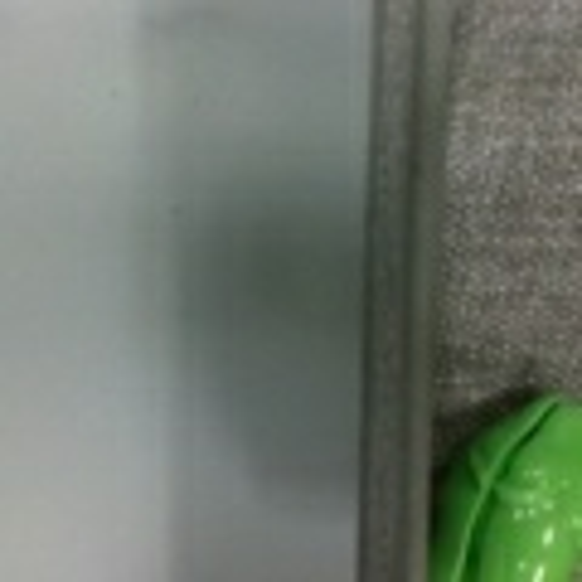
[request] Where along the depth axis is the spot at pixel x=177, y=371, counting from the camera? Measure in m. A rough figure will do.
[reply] 0.26 metres
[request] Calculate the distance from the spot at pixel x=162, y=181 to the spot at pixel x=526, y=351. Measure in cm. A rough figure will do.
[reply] 14 centimetres
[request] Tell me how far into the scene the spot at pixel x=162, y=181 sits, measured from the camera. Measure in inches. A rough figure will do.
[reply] 10 inches
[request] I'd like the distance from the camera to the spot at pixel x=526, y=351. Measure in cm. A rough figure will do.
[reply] 16 centimetres
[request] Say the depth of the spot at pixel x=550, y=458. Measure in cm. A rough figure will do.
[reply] 15 centimetres
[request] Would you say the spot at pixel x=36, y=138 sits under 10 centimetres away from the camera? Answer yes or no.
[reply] No
